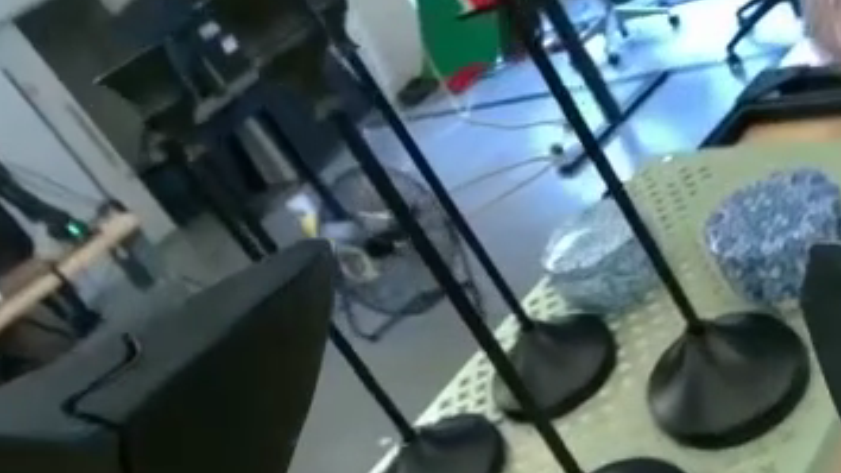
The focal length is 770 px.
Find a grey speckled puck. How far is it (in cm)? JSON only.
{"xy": [595, 262], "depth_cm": 39.5}
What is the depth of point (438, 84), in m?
5.177
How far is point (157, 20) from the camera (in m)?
3.321
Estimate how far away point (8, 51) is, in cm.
457.9
